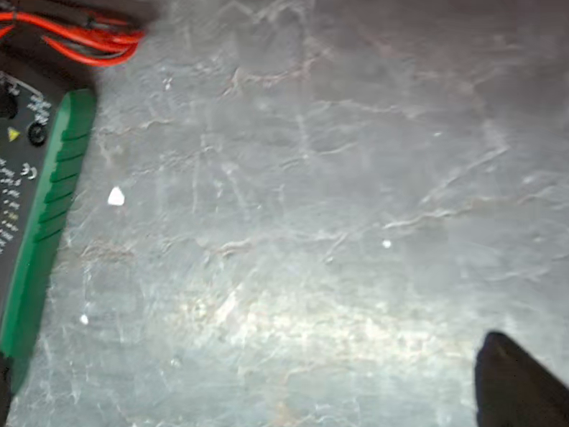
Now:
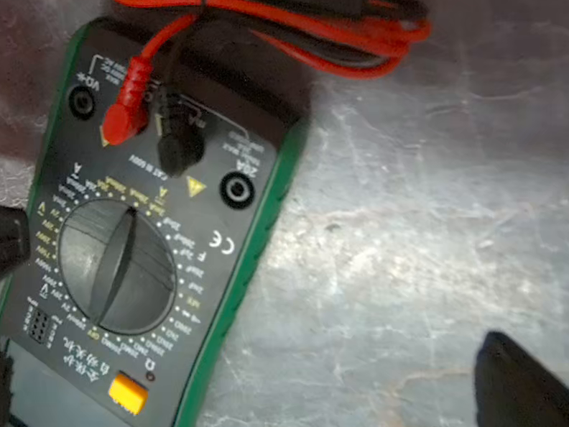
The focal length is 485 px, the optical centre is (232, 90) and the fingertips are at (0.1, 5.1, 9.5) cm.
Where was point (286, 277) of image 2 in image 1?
[200, 297]
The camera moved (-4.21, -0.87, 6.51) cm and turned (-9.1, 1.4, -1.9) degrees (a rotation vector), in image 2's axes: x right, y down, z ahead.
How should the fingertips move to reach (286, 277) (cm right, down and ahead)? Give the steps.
Same point in image 1: (200, 297)
Lens distortion: small
With the camera's turn undone = (200, 297) rotated by (9.1, -1.4, 1.9) degrees = (185, 210)
Disparity in x = 185 - 286 = -101 px
Pixels from centre = 185 - 232 = -47 px
Depth = (focal length · move right - pixels from centre · move ahead) / disparity = (485 · (-4.21) - (-47) · 6.51) / (-101) = (-2041.85 - (-305.97)) / (-101) = -1735.88 / (-101) = 17.2 cm
Right of the camera ≈ 1.9 cm
Down from the camera ≈ 6.2 cm
Offset = (right, down, depth) - fingertips = (1.9, 6.2, 17.2) - (0.1, 5.1, 9.5) = (1.8, 1.1, 7.7) cm
If I closed now, would that point be between the fingertips? no
